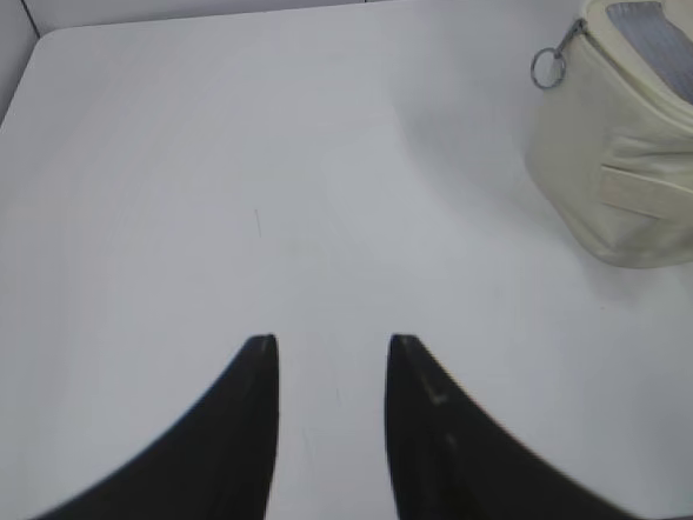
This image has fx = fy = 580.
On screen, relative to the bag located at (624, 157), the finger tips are lower.
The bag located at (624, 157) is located 30.9 centimeters from the end effector's fingertips.
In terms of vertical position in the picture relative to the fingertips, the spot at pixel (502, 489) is further down.
